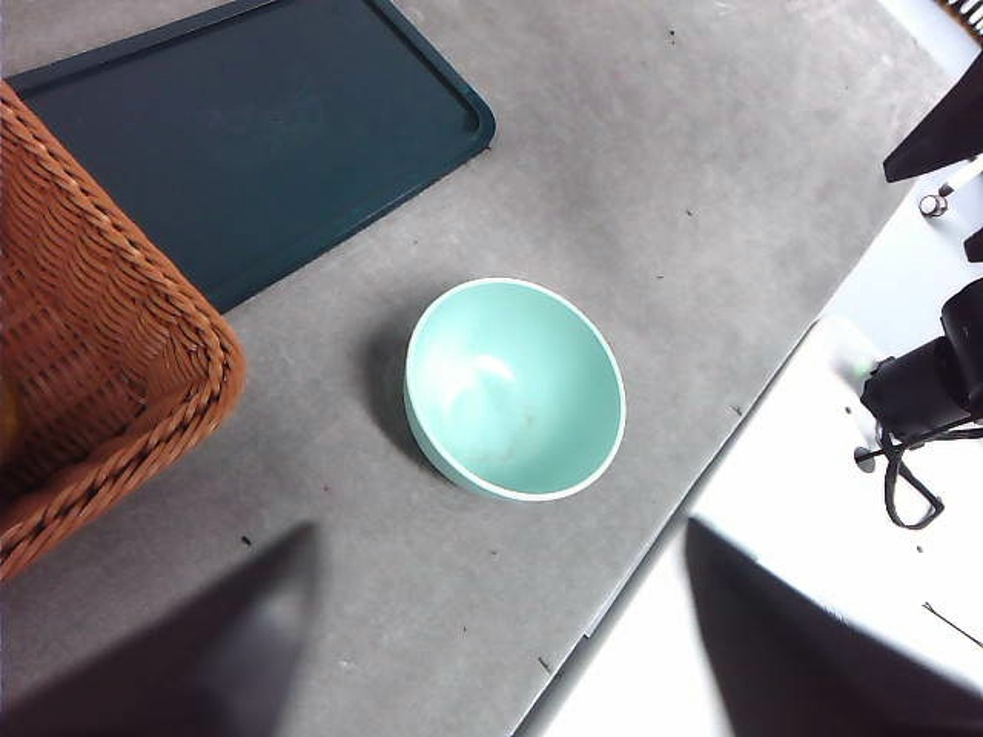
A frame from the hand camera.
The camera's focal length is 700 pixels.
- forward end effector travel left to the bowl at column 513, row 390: 0.273 metres.
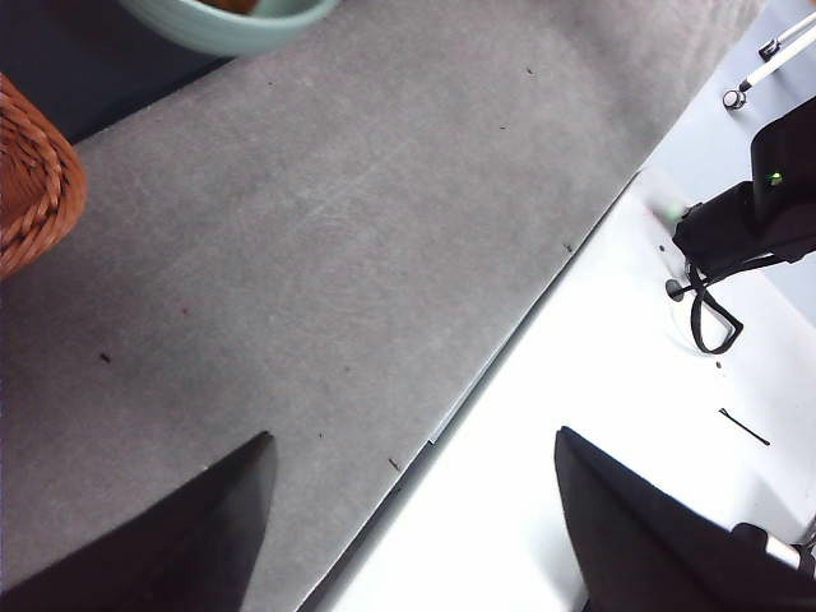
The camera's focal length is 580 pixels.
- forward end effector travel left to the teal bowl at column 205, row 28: 0.184 metres.
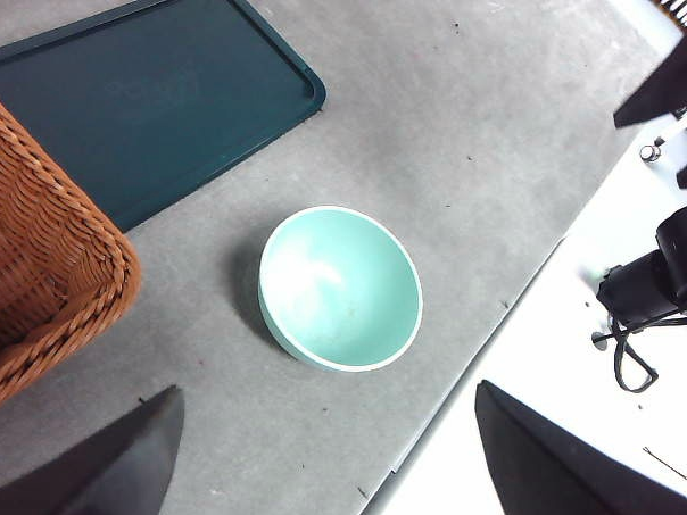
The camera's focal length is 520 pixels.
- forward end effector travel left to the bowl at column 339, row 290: 0.274 metres.
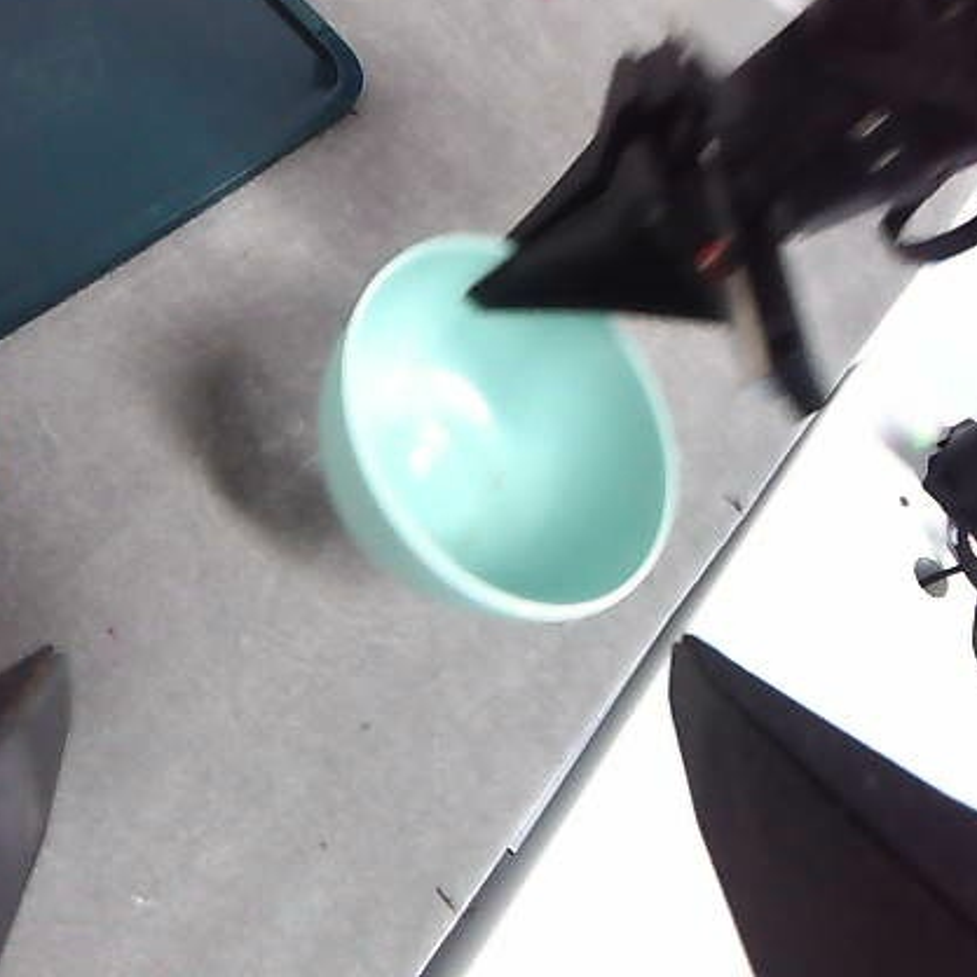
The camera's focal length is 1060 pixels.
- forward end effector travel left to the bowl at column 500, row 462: 0.252 metres.
